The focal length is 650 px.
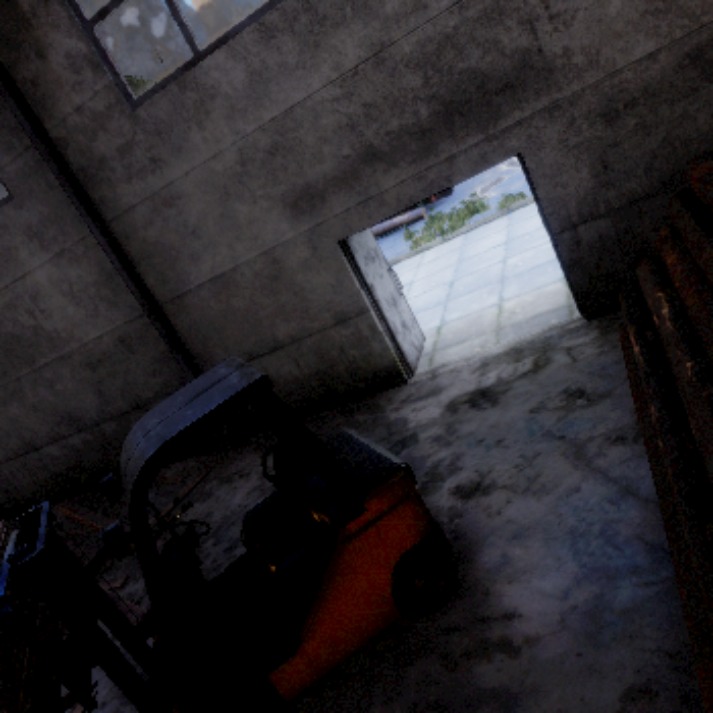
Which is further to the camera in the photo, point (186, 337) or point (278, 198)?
point (186, 337)

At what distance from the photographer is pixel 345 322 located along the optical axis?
29.5 ft

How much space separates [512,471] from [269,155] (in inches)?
188

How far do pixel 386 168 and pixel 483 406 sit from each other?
3027 mm

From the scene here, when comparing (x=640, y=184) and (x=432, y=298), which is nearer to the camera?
(x=640, y=184)

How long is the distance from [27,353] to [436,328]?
6.82m

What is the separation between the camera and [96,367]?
10.3 meters

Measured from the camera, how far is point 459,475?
663 centimetres

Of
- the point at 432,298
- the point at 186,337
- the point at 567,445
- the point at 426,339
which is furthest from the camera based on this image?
the point at 432,298

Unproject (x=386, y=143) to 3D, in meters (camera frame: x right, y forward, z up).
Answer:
(0.30, 7.85, 2.44)

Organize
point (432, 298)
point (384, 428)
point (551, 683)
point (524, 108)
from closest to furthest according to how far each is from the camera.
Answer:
point (551, 683) → point (524, 108) → point (384, 428) → point (432, 298)

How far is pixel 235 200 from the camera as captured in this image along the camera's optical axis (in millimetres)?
8532

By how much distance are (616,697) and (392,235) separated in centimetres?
1614

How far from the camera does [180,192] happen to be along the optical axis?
864 cm

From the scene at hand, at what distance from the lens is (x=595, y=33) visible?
700 cm

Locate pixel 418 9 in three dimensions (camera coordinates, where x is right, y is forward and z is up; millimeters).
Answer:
(602, 7192, 3575)

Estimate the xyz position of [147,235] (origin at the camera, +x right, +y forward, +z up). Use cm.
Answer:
(-294, 902, 167)

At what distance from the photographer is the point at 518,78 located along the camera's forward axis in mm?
7299

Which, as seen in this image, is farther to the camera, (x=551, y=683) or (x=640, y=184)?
(x=640, y=184)

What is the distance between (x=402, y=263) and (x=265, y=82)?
8.19 metres

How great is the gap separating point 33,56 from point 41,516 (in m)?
6.43

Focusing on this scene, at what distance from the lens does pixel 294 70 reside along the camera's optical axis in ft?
25.2

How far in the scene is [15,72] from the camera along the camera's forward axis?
8363 millimetres
